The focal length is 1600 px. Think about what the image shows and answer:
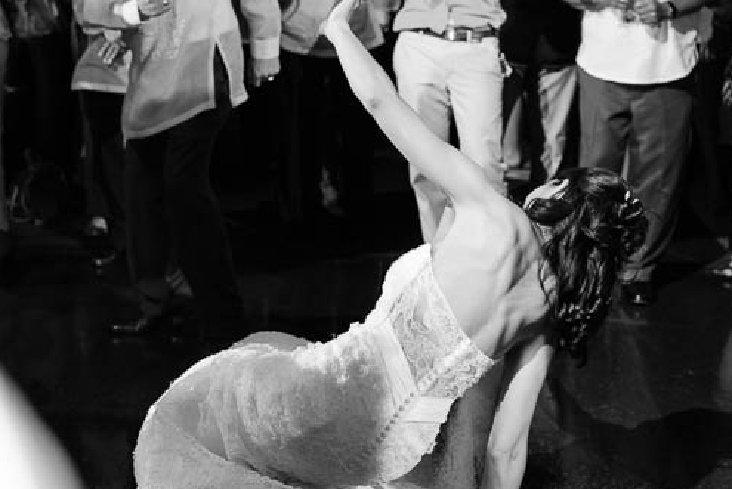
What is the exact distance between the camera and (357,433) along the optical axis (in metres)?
3.41

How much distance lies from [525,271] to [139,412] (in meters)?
1.65

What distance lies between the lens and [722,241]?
6.91 metres

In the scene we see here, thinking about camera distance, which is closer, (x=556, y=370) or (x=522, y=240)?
(x=522, y=240)

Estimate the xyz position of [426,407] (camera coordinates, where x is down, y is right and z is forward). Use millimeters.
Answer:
(345, 128, 3392)

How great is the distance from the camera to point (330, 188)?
24.0 feet

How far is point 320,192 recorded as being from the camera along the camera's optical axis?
7.18m

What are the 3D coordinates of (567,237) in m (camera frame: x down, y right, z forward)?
(-0.02, 0.43, 3.43)

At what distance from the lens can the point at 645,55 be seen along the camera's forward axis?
5883 mm

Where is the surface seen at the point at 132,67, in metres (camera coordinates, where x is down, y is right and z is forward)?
(-0.59, -0.77, 5.25)

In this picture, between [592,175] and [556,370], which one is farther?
[556,370]

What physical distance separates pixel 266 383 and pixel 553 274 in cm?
66

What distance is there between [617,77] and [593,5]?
281 mm

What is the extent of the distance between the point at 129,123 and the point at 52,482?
15.3 feet

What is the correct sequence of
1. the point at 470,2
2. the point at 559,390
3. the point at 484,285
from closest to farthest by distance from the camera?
the point at 484,285
the point at 559,390
the point at 470,2

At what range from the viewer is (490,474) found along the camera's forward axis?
344 centimetres

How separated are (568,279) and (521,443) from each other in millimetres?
366

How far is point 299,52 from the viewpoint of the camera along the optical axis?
23.1 ft

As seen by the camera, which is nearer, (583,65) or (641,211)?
(641,211)

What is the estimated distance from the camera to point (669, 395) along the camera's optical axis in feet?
16.2

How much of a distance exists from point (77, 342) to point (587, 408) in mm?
1727

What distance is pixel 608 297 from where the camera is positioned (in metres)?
3.47

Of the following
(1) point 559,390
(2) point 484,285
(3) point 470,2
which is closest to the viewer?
(2) point 484,285
